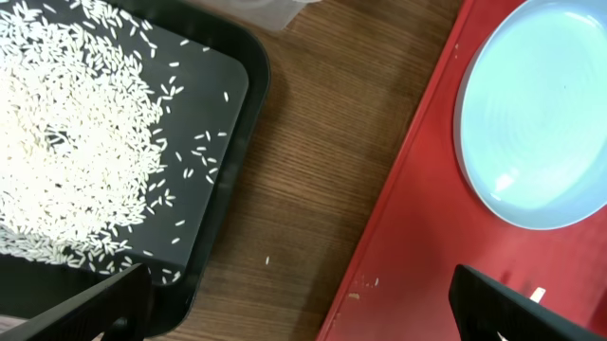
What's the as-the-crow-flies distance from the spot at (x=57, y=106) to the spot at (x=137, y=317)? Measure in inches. 6.2 inches.
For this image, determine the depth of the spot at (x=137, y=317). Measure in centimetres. 8.6 centimetres.
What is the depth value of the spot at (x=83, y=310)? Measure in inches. 2.6 inches.
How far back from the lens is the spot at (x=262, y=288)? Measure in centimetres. 23.2 centimetres.
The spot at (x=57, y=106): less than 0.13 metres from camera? No.
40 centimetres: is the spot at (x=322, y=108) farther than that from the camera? No.
